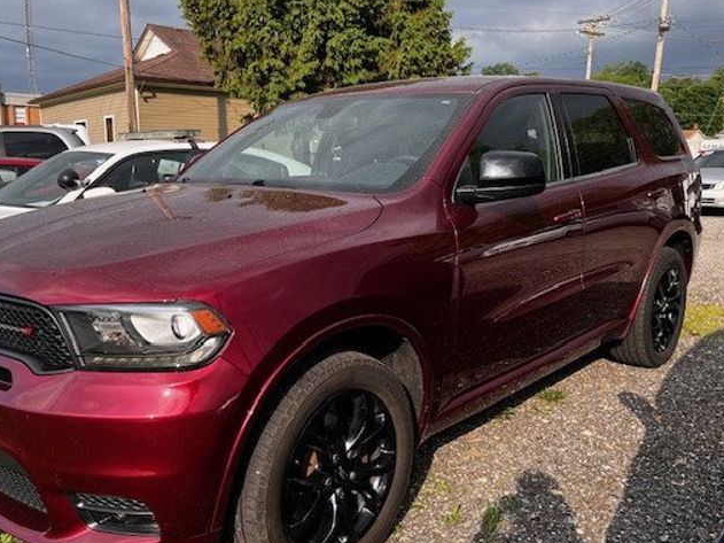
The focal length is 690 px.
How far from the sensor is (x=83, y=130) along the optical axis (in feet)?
33.0

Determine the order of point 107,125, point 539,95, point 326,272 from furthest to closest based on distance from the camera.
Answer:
point 107,125 → point 539,95 → point 326,272

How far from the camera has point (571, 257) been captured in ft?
11.3

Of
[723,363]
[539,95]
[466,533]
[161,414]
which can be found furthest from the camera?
[723,363]

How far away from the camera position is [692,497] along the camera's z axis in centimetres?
307

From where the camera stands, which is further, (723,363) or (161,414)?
(723,363)

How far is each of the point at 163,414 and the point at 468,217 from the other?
148 centimetres

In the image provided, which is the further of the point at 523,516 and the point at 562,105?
the point at 562,105

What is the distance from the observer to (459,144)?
291 centimetres

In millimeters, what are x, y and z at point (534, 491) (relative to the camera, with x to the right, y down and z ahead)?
(753, 967, 3074)

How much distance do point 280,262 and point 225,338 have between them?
315 millimetres

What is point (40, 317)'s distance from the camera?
2004 mm

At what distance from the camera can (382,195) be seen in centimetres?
268

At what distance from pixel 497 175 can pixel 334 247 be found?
2.63 ft

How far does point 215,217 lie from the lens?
2.50 m

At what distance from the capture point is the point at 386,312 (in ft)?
7.96

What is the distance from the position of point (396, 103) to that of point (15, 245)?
180 cm

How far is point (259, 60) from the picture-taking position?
57.8 ft

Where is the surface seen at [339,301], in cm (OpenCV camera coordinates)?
(-7, 10, 224)

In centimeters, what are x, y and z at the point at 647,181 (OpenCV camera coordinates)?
(167, -52, 419)

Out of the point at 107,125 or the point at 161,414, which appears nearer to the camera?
the point at 161,414

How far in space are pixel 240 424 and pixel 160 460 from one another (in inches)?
9.6

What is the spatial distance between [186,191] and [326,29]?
1492cm
